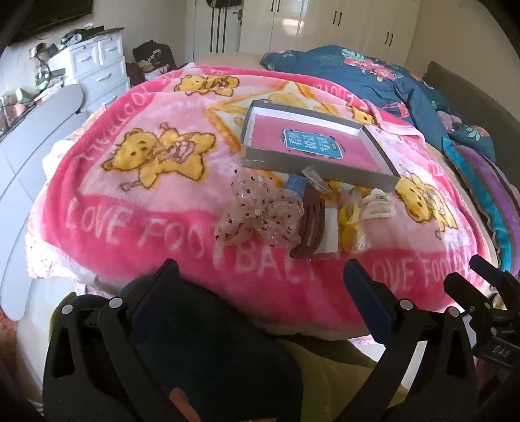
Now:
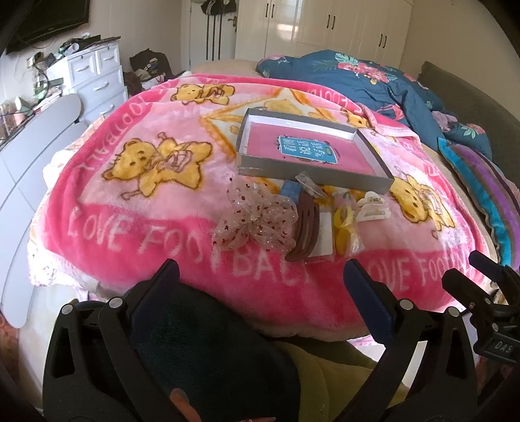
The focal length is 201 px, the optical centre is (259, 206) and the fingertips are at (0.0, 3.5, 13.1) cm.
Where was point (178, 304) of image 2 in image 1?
[179, 302]
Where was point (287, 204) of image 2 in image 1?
[293, 198]
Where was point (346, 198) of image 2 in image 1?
[353, 195]
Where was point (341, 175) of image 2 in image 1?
[347, 171]
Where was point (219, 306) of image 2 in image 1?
[221, 304]
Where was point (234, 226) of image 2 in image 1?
[238, 221]
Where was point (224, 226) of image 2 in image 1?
[227, 219]
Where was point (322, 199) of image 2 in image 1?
[328, 194]
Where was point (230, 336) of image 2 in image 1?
[233, 336]
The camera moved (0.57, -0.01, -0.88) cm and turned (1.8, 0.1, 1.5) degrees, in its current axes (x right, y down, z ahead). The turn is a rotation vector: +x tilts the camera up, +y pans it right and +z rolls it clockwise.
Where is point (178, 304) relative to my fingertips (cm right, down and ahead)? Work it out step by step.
Same point in image 1: (179, 302)
Lens distortion: too large to triangulate
Depth by eye ≈ 16.2 cm
Right of the camera ≈ -7.6 cm
Down from the camera ≈ 9.2 cm
Offset = (right, down, depth) − fingertips = (-7.6, 9.2, 16.2) − (0.0, 3.5, 13.1) = (-7.6, 5.7, 3.1) cm
If I closed now, would that point be between the fingertips? no
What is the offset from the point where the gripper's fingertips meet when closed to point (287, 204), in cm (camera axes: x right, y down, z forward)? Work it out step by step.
Same point in image 1: (293, 198)
Lens distortion: small
Without the rotation = (293, 198) rotated by (-1.8, -0.1, -1.5) degrees = (292, 203)
Disparity in x = 292 − 287 = 5 px, too small to triangulate
Depth by eye ≈ 23.5 cm
Right of the camera = (x − centre x) × depth ÷ focal length = (287 − 259) × 23.5 ÷ 201 = 3.3 cm
Down from the camera = (y − centre y) × depth ÷ focal length = (204 − 206) × 23.5 ÷ 201 = -0.2 cm
Offset = (right, down, depth) − fingertips = (3.3, -0.2, 23.5) − (0.0, 3.5, 13.1) = (3.3, -3.7, 10.4) cm
If I closed now, would that point be between the fingertips? no
